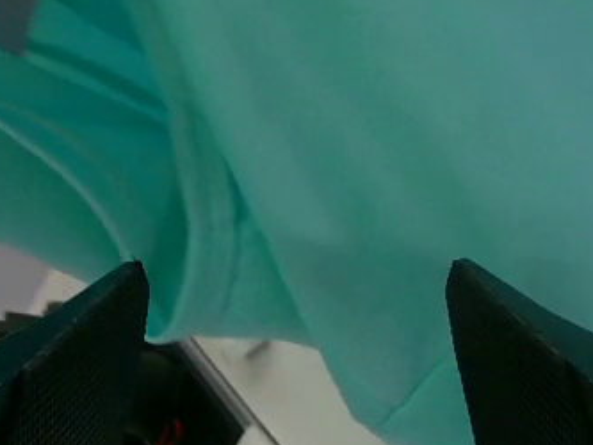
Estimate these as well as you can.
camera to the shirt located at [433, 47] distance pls Around 15.3 centimetres.
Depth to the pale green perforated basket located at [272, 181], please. I can't see the pale green perforated basket here.
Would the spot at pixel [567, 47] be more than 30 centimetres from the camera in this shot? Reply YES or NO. NO
